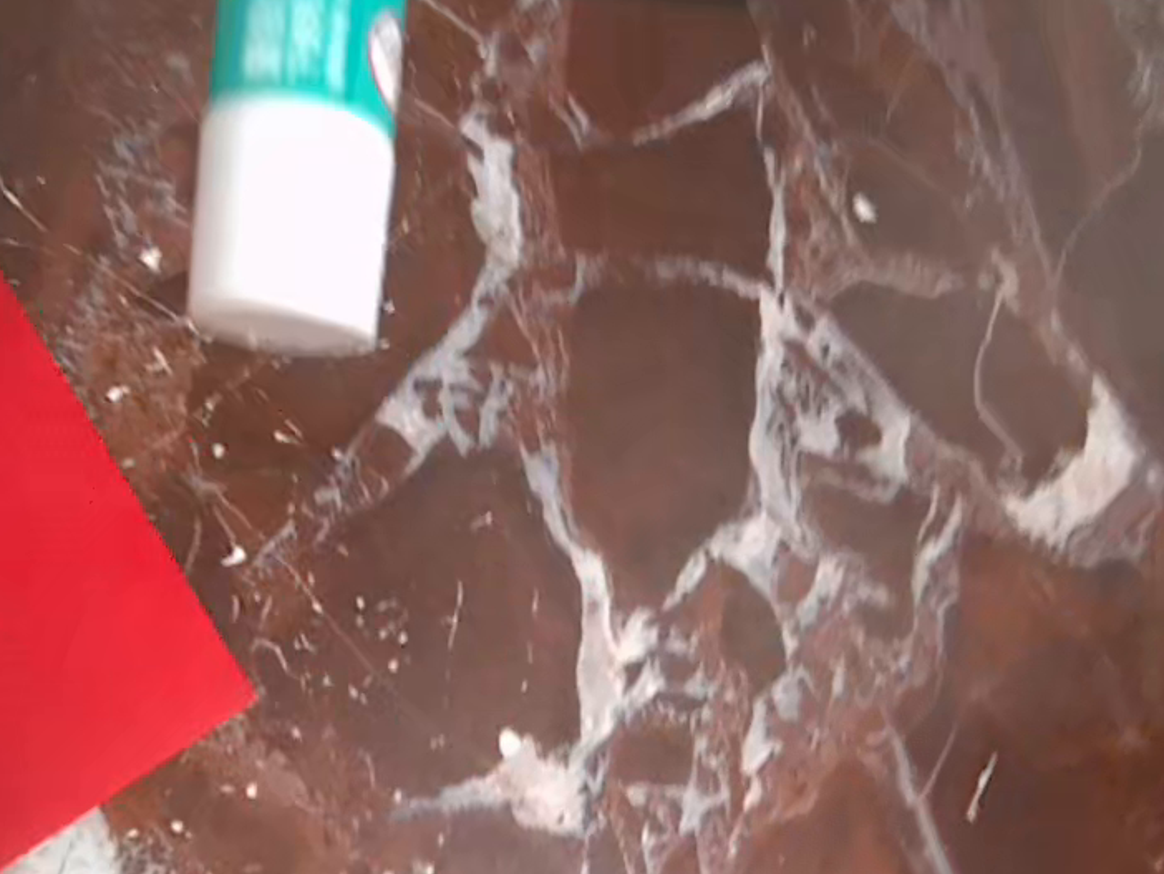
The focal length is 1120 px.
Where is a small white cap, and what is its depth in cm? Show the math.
Position in the image: (294, 163)
Edge pixels: (192, 214), (387, 234)
Apparent size = √((387 - 192)² + (234 - 214)²) = 196 px
Physical size ≈ 2.3 cm
Depth = focal length · physical size / apparent size = 1120 · 2.3 / 196 = 13.1 cm
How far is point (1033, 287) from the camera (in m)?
0.332
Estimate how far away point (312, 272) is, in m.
0.130
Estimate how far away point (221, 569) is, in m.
0.219
